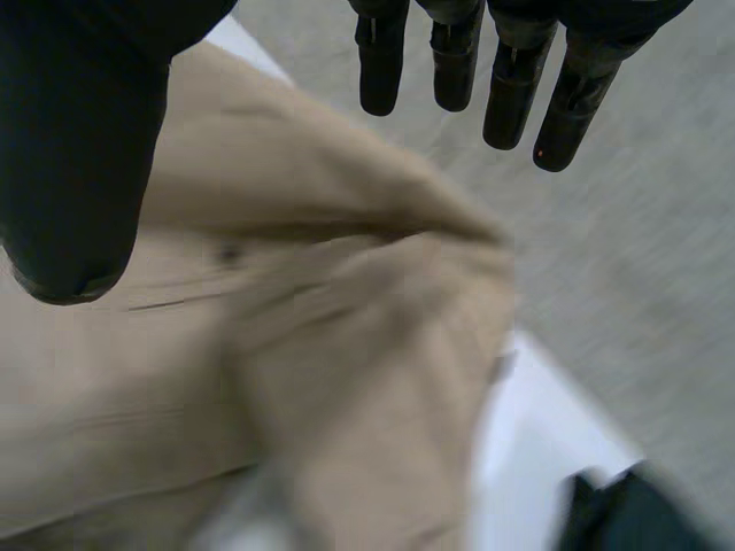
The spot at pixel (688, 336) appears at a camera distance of 558 mm.
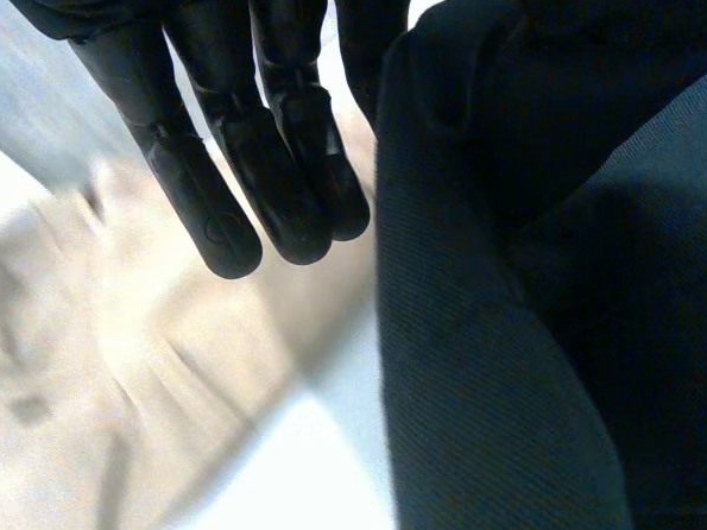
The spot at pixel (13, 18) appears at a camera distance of 483 mm.
